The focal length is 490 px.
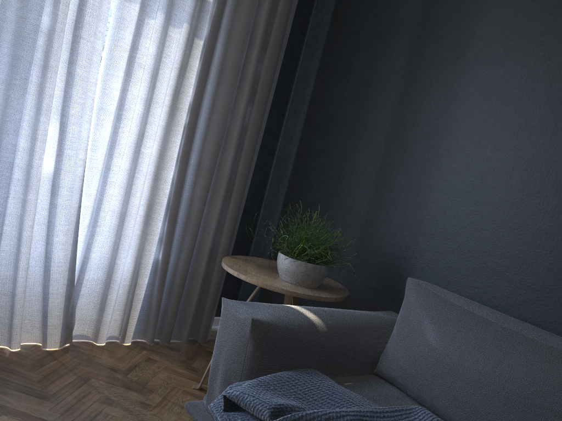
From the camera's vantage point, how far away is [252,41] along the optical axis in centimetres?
257

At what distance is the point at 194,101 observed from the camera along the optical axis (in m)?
2.43

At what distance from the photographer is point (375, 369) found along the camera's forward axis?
178 cm

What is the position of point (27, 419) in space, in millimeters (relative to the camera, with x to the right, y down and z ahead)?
(-881, 698, 1689)

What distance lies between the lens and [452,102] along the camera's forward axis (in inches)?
83.2

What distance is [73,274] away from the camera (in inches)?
89.6

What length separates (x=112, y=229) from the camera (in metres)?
2.38

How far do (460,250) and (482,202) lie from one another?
0.21 m

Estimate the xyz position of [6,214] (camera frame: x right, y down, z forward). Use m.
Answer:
(-1.15, -0.02, 2.05)

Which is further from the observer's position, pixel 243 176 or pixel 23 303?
pixel 243 176

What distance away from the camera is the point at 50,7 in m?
1.99

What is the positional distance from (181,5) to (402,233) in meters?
1.48

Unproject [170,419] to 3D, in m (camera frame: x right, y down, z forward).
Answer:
(-0.43, 0.80, 1.92)

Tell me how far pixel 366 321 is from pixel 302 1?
201 centimetres

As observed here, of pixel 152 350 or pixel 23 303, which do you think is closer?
pixel 23 303

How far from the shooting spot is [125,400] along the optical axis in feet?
6.47

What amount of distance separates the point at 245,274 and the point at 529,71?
1.37m

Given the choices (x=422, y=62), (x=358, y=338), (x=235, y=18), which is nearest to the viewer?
(x=358, y=338)

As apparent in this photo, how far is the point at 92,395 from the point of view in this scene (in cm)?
195

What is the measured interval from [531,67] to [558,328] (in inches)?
38.4

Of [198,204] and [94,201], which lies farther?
[198,204]

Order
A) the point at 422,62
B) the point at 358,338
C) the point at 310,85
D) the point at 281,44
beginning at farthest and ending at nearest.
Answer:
the point at 310,85
the point at 281,44
the point at 422,62
the point at 358,338

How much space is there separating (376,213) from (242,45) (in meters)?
1.10
